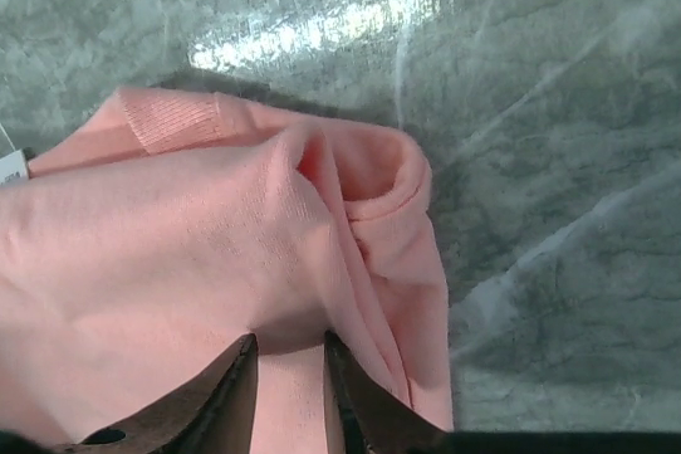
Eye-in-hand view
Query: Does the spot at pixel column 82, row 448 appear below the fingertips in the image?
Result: Yes.
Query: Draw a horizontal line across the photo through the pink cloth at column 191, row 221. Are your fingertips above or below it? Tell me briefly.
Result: In the photo, the fingertips are below the pink cloth at column 191, row 221.
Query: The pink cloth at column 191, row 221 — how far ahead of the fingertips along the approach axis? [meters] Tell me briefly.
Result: 0.011 m in the pointing direction.
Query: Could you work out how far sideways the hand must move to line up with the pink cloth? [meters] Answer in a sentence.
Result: That's 0.024 m to the left.
